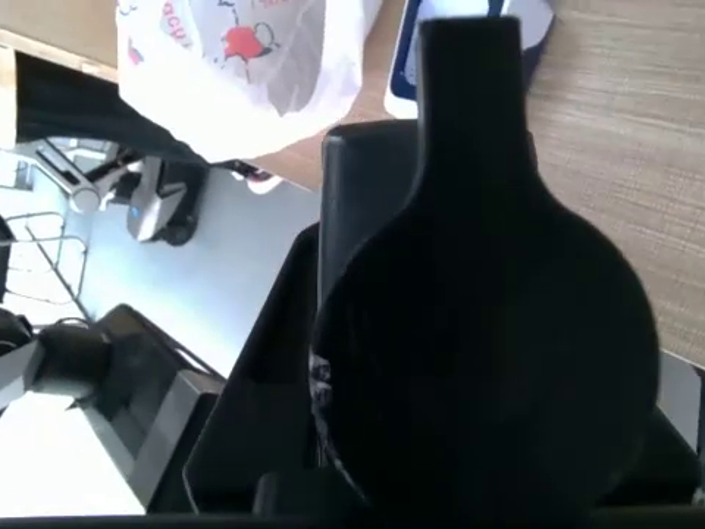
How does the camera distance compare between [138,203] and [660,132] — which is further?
[138,203]

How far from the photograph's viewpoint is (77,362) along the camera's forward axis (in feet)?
1.759

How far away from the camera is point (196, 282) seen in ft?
7.063

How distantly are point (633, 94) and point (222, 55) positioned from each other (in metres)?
0.444

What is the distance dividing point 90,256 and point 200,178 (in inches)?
54.21

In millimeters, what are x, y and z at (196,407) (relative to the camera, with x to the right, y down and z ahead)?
(-154, 141, 478)

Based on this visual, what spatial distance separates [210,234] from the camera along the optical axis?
2.099 meters

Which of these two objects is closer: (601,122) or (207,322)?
(601,122)

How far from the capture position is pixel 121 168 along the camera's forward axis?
212.9 centimetres

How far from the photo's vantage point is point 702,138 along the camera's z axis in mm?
290

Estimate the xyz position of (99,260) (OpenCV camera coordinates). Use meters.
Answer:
(-1.522, -0.022, 2.924)

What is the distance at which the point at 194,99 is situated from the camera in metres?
0.503

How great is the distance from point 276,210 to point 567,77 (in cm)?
153.5

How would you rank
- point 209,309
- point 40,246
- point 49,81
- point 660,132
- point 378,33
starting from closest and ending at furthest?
point 660,132 < point 378,33 < point 49,81 < point 209,309 < point 40,246

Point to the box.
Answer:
(357, 191)

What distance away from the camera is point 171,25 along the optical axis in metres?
0.492

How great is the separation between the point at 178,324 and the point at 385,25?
6.568 feet

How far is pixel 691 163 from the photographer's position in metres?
0.294
